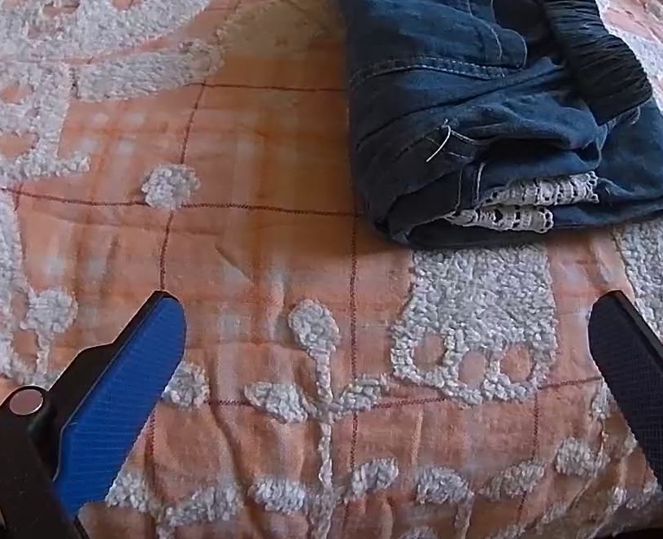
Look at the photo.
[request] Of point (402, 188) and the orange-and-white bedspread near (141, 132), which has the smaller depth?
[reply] Point (402, 188)
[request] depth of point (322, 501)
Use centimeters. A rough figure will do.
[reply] Approximately 17 centimeters
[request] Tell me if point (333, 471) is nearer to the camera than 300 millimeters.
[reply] Yes
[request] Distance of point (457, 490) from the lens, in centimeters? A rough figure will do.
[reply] Approximately 18 centimeters
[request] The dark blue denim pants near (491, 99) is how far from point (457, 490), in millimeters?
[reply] Approximately 156 millimeters
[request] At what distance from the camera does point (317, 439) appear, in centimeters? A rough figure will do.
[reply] Approximately 18 centimeters
